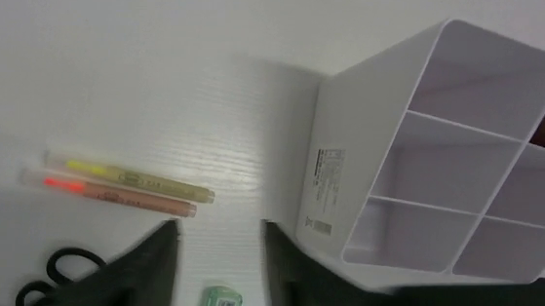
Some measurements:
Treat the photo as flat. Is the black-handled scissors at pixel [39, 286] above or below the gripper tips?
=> The black-handled scissors at pixel [39, 286] appears below the gripper tips in the photo.
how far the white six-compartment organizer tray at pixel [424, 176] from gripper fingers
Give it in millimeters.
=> Estimated at 230 mm.
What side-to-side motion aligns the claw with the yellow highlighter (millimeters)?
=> Just about 75 mm left.
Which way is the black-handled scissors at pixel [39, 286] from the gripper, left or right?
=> That's left.
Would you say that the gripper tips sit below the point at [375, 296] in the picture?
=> No.
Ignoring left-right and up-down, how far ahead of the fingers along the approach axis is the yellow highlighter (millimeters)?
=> 95 mm forward.
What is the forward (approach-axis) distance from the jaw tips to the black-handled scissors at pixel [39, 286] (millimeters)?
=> 30 mm forward.
